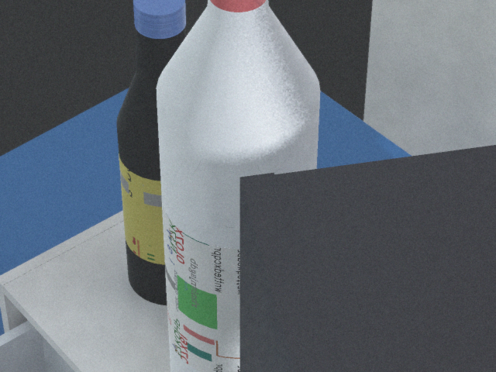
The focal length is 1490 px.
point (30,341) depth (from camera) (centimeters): 103.9
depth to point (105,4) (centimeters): 307.0
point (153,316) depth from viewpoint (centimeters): 99.0
